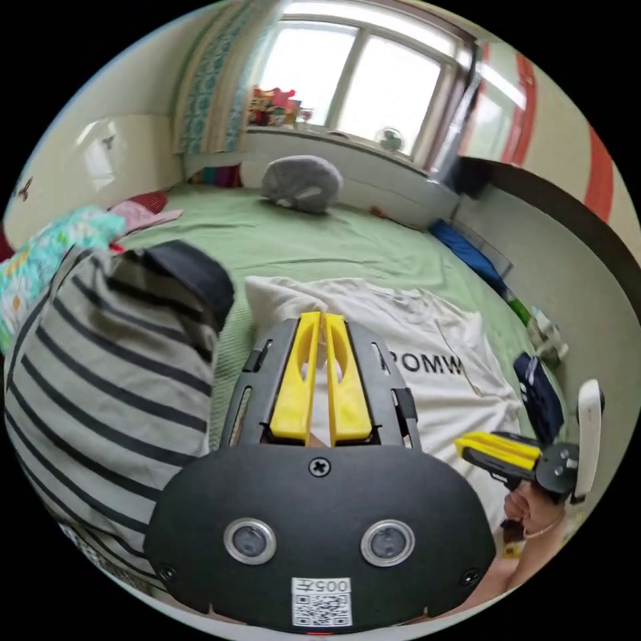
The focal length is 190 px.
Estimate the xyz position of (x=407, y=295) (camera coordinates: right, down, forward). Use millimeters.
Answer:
(222, -85, 467)

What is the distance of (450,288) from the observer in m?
0.64

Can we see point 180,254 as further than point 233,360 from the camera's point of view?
No

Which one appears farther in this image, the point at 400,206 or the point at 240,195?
the point at 400,206

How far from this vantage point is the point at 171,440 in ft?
0.34

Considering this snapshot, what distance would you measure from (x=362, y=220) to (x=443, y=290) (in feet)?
2.11

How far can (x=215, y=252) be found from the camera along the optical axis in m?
0.42

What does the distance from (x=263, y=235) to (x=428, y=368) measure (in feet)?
1.93

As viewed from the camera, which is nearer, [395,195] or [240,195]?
[240,195]

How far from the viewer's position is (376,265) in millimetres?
593

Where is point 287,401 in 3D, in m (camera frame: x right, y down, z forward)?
(-0.015, 0.030, 0.072)

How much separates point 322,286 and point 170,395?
347 mm

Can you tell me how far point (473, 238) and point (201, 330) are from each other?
1.76 m

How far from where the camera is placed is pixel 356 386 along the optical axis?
0.08 metres

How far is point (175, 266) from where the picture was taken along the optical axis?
0.14 m

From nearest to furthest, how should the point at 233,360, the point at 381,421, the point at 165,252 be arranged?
the point at 381,421 → the point at 165,252 → the point at 233,360

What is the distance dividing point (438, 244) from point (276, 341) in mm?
1446

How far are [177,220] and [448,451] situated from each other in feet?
3.34

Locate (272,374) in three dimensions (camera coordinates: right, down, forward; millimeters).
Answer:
(-23, 21, 81)

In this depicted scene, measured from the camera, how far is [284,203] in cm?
81.9

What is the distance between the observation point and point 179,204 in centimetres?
62.8

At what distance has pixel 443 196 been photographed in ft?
3.55

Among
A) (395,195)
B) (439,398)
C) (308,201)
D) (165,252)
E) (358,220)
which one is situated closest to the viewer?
(165,252)
